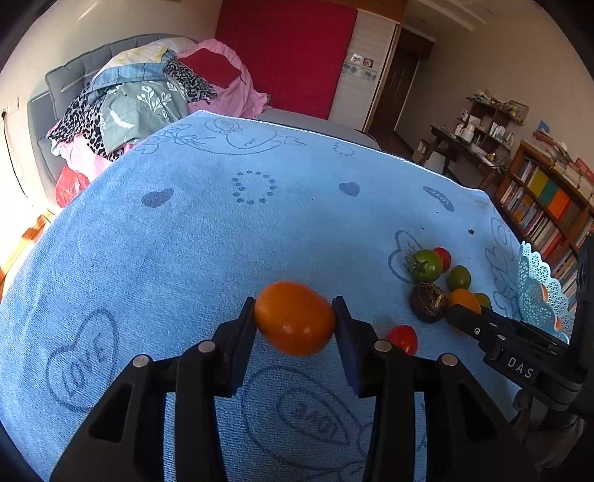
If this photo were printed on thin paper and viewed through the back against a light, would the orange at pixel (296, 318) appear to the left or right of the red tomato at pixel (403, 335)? right
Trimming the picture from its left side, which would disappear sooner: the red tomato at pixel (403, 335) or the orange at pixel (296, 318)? the orange
